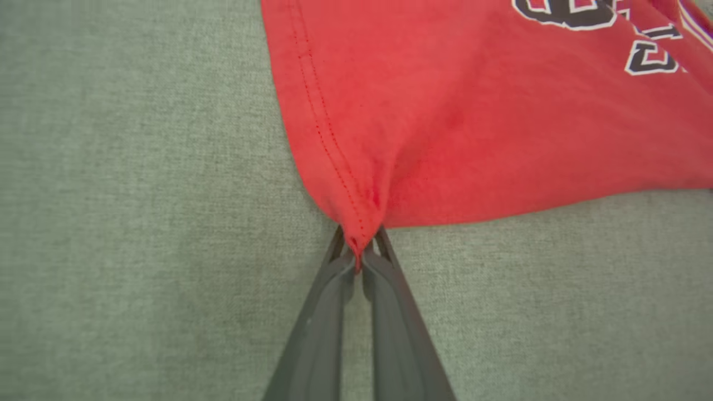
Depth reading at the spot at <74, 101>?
9.2 centimetres.
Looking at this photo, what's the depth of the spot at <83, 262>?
8.1 centimetres.
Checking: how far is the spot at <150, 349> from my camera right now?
8.0 centimetres.
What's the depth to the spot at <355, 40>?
11.9 centimetres.
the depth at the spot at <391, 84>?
11.3 centimetres.
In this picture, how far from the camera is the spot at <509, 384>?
9.9 centimetres.
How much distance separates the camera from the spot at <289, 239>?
9.3 centimetres.
